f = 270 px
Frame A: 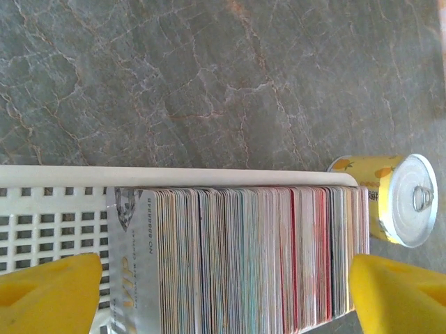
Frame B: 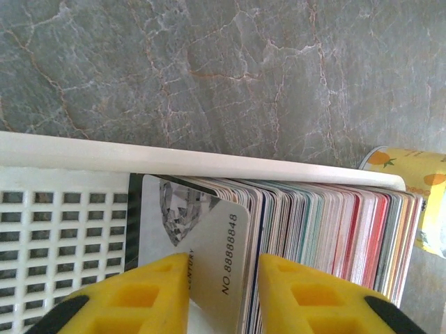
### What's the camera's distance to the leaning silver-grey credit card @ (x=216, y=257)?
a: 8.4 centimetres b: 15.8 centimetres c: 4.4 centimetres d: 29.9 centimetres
a

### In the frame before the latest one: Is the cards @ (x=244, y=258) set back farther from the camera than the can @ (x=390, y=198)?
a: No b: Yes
a

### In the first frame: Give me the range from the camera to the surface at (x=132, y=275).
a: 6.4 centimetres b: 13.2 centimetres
b

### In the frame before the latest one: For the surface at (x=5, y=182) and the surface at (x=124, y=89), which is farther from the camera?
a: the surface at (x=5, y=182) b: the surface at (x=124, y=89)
b

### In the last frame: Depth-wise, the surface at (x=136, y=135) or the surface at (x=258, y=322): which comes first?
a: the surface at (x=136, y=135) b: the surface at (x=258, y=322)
b

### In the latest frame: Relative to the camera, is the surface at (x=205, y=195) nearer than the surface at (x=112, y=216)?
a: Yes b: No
a

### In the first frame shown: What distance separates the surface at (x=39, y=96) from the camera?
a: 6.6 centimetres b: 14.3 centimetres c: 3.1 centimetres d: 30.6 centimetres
b

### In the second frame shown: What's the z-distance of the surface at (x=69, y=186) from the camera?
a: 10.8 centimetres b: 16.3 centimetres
a

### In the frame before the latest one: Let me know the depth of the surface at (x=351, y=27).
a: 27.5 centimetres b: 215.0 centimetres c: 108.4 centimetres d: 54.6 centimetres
a

